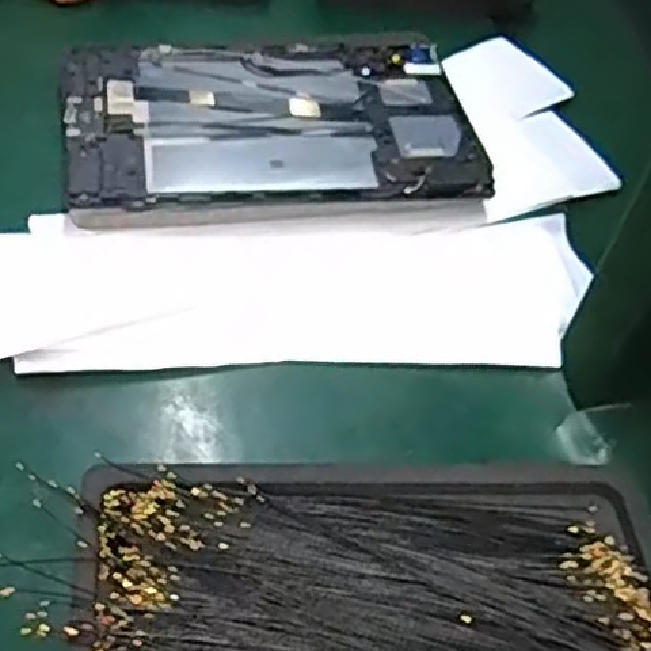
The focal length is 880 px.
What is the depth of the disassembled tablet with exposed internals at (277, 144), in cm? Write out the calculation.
Opposite edges: (62, 142), (470, 122)
Physical size ≈ 24.8 cm
Size in pixels = √((470 − 62)² + (142 − 122)²) = 408 px
Distance = focal length × physical size ÷ size in pixels = 880 × 24.8 ÷ 408 = 53.5 cm
